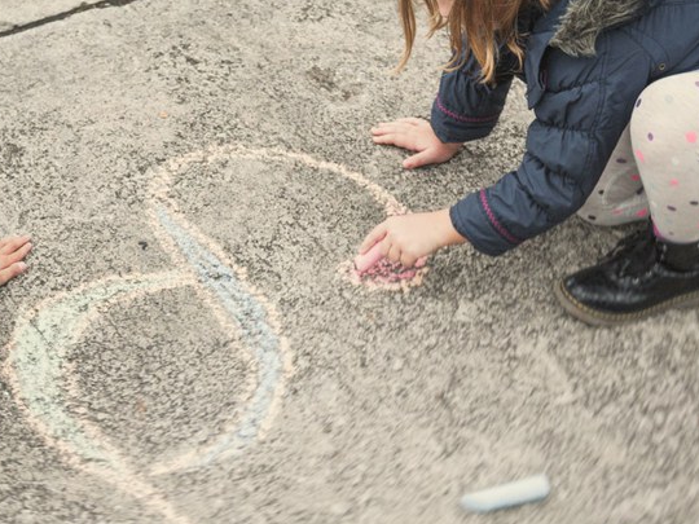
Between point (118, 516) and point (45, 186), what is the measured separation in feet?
3.10

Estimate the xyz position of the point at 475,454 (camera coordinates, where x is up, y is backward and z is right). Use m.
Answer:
(-0.37, -2.36, 0.24)

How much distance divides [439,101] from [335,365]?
710 millimetres

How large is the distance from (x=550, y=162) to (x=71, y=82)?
1.34m

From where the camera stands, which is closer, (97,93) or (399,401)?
(399,401)

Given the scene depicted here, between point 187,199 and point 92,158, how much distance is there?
28 centimetres

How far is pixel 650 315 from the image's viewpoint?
8.64ft

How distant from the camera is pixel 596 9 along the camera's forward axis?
2321 millimetres

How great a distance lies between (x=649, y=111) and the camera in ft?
7.86

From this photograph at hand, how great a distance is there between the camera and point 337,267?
107 inches

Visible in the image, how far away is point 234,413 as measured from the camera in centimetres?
242

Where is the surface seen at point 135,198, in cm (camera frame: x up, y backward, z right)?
(15, -284, -51)

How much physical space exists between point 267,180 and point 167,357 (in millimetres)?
586

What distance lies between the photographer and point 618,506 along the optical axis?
7.48 feet

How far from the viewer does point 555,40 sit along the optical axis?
235cm

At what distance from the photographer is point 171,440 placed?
2.36m

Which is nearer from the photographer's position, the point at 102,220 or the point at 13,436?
the point at 13,436

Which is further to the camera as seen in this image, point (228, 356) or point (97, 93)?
point (97, 93)

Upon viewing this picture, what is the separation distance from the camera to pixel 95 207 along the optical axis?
281 centimetres

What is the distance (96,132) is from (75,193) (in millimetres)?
219

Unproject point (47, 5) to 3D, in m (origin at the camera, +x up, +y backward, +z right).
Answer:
(0.72, -3.35, -0.85)
